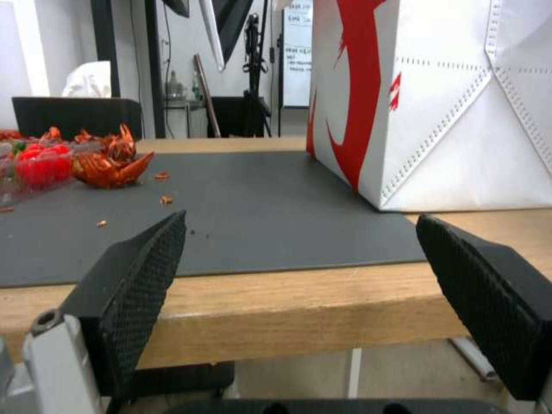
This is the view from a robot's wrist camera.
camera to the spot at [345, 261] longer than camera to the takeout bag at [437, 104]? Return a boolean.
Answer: false
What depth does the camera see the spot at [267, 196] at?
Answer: 27 centimetres
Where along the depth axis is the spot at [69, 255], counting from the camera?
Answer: 18 centimetres
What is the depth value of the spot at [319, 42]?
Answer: 36 centimetres
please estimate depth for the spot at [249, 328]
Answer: 13 centimetres
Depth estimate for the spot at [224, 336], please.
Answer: 13 centimetres
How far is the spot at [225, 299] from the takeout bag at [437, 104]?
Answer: 19 centimetres
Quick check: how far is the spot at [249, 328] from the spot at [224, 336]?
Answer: 1 centimetre
